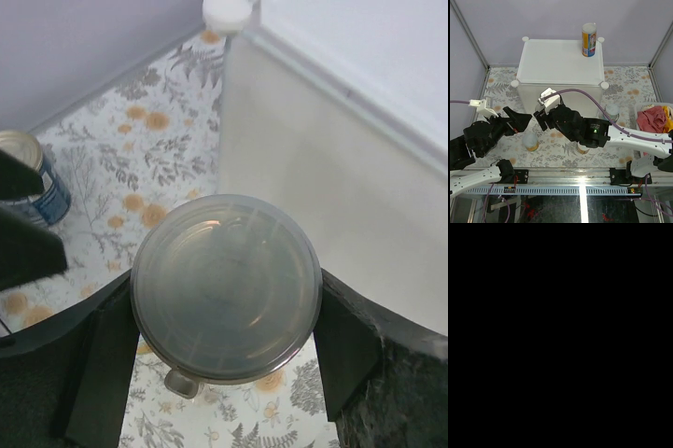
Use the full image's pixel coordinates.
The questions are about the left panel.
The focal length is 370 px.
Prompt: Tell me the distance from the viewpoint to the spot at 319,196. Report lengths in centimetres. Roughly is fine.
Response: Somewhere near 32cm.

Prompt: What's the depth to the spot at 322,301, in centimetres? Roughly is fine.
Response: The depth is 12cm.

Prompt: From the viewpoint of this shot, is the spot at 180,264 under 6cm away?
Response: no

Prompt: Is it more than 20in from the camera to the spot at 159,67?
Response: yes

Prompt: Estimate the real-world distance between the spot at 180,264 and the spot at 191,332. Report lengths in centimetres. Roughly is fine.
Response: It's about 2cm.

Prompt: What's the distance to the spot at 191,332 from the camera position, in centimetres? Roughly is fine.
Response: It's roughly 11cm from the lens.

